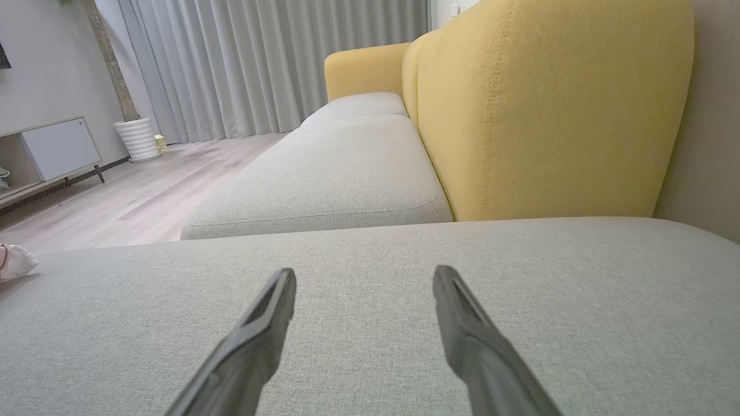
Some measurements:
The actual distance between point (x=726, y=194) and the low cabinet at (x=13, y=160) is close to 10.4 ft.
The actual distance between point (x=250, y=66) and point (x=147, y=169) is close to 5.0 ft.
The actual distance between point (x=158, y=292) and point (x=36, y=46) is close to 11.0 ft.
